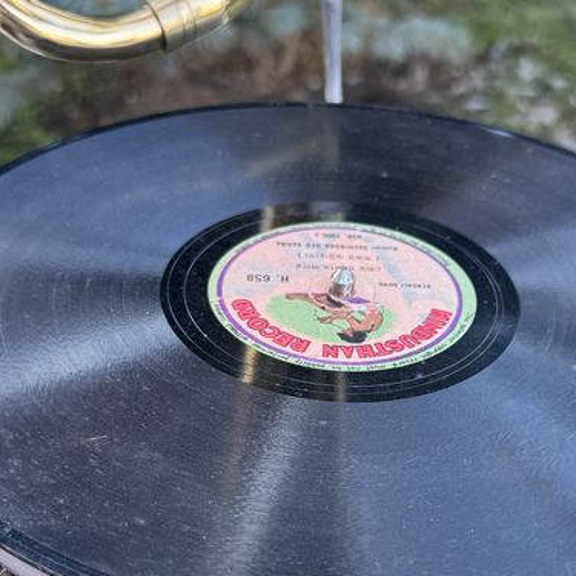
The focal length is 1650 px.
> Let me know the length of the record label.
7.9 cm
